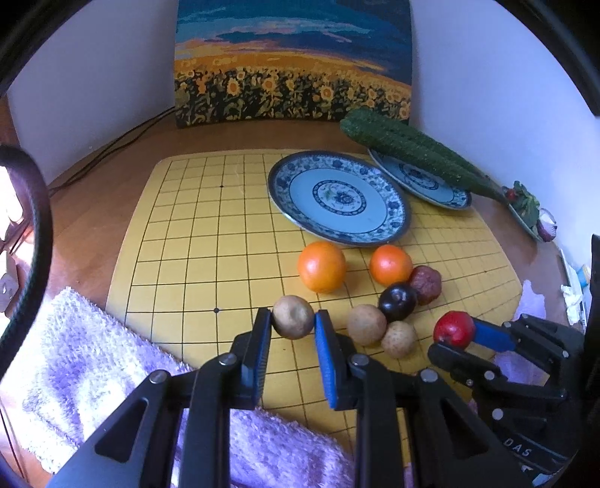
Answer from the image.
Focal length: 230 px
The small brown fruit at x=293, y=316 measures 2.1cm across.
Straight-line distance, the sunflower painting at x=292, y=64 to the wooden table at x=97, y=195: 36.8cm.
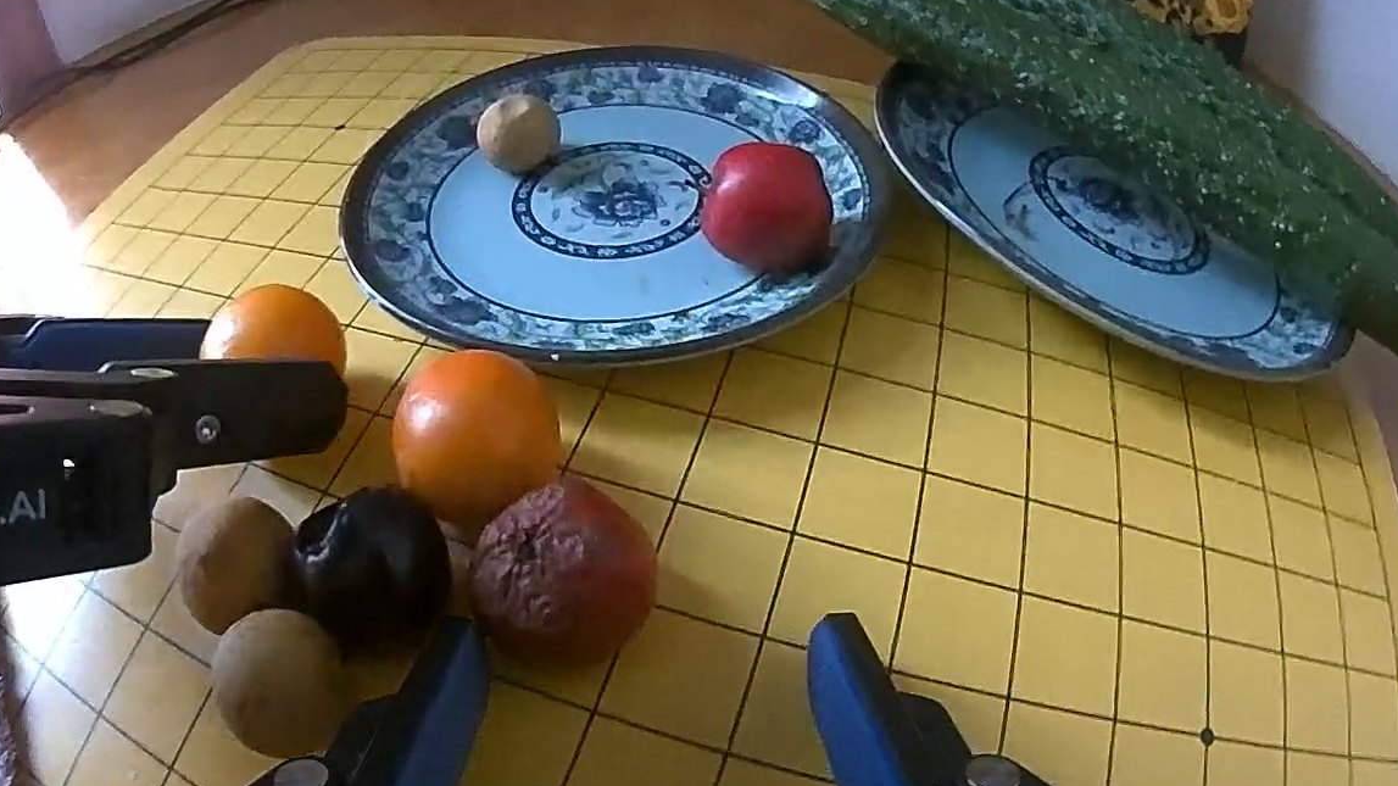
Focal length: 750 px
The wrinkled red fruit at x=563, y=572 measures 2.8cm across.
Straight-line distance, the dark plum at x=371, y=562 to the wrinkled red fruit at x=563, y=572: 3.1cm.
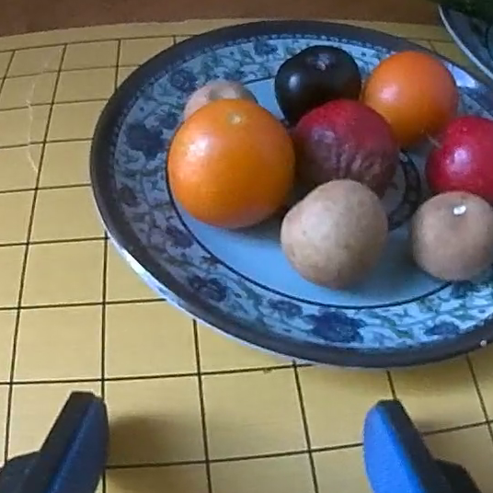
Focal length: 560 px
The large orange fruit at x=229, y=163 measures 3.2cm across.
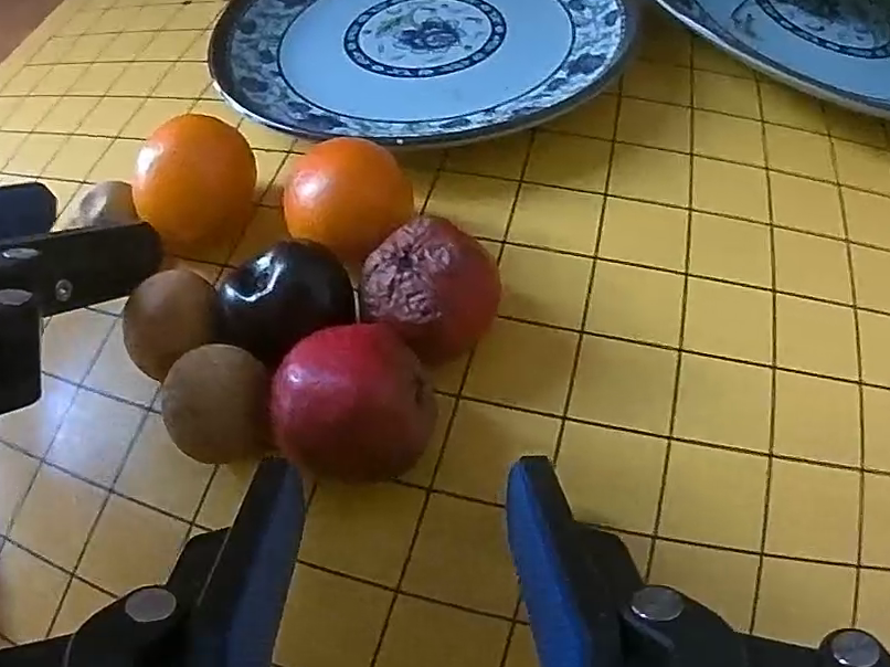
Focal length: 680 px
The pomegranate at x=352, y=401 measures 3.0cm across.
